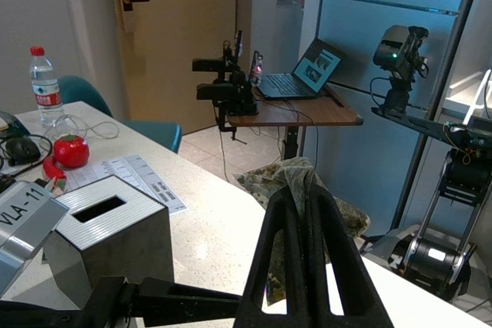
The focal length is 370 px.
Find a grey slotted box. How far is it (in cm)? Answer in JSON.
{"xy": [112, 232], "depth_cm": 48.8}
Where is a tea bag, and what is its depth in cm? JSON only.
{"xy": [292, 170], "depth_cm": 12.3}
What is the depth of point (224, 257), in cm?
67.8
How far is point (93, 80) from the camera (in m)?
2.341
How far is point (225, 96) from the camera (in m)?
1.362
